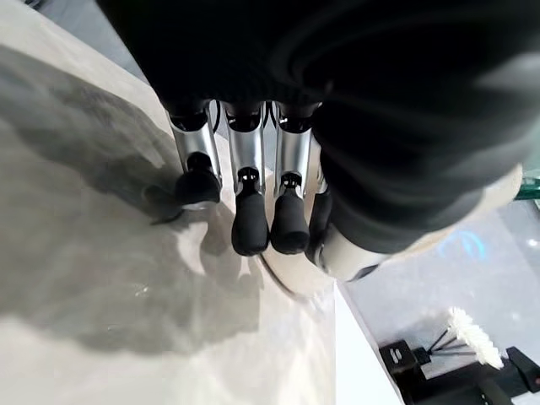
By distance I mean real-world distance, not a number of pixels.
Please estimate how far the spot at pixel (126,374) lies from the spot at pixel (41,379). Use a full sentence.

The vector from the spot at pixel (126,374) to the spot at pixel (41,379) has a length of 1.7 cm.

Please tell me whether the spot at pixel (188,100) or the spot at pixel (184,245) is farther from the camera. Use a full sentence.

Between the spot at pixel (188,100) and the spot at pixel (184,245), the more distant from the lens is the spot at pixel (184,245).

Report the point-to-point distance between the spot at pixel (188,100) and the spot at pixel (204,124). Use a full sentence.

As the crow flies, the spot at pixel (188,100) to the spot at pixel (204,124) is 2.4 cm.

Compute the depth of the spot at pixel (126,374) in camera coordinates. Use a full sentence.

The camera is separated from the spot at pixel (126,374) by 6.5 cm.

